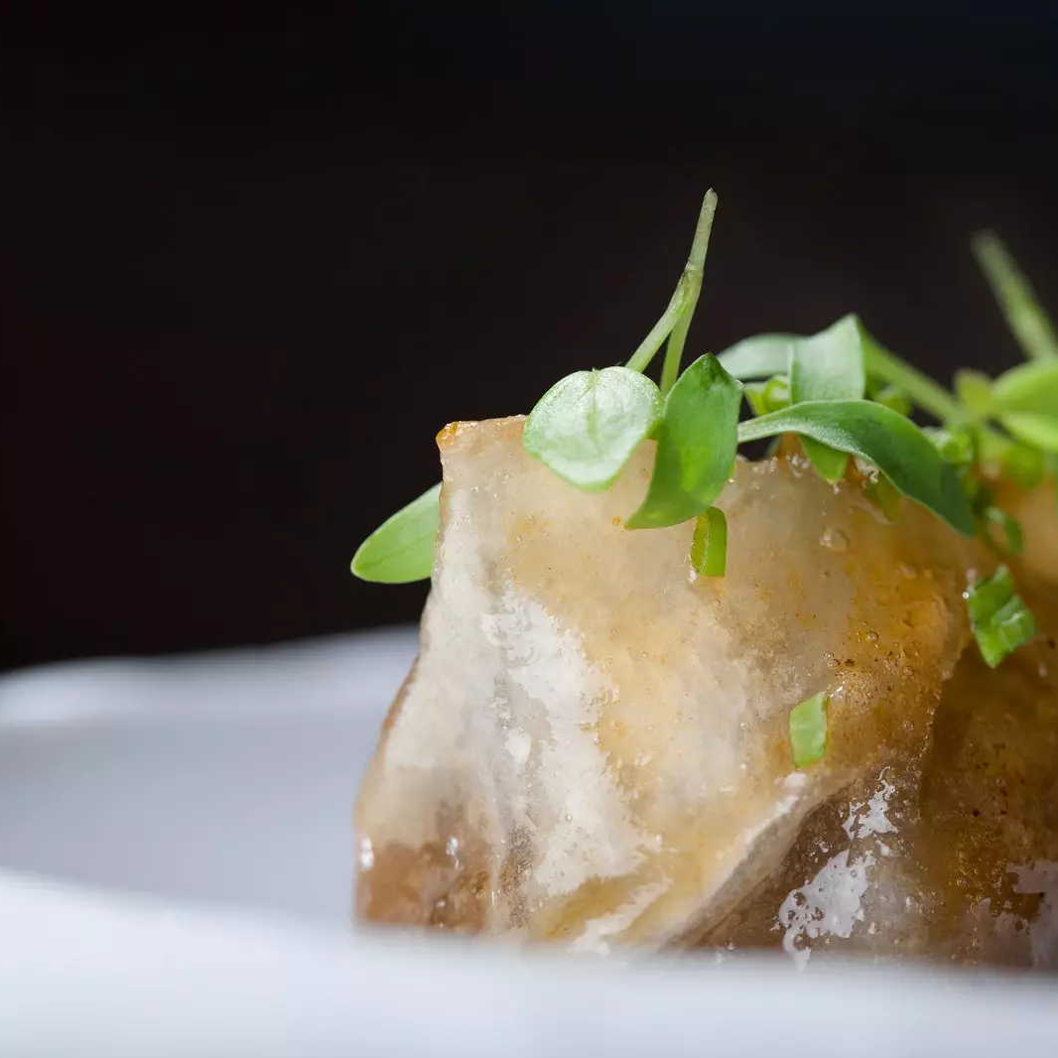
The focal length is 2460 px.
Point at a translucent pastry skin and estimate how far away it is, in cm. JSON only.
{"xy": [688, 748], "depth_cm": 12.8}
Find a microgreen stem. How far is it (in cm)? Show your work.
Position in the image: (689, 290)
Opposite edges: (665, 391), (712, 191)
Size in the image = √((712 − 665)² + (391 − 191)²) = 205 px
Real size ≈ 1.1 cm
Depth = focal length × real size ÷ size in the image = 2460 × 1.1 ÷ 205 = 13.2 cm
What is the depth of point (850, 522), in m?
0.14
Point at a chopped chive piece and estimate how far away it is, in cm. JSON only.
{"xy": [998, 616], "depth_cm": 13.9}
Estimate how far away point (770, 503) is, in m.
0.13
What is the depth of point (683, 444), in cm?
12.7
